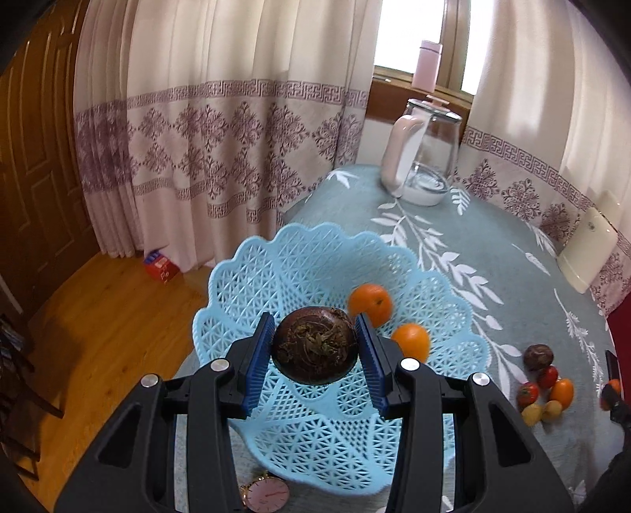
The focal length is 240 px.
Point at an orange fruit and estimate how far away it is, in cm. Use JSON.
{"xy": [371, 300], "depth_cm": 19.7}
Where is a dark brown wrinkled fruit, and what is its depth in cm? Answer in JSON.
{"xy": [314, 344], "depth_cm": 10.0}
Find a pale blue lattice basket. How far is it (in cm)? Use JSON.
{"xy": [323, 437], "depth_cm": 12.5}
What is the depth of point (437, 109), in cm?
32.7
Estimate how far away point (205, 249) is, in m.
1.04
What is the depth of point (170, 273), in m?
1.12
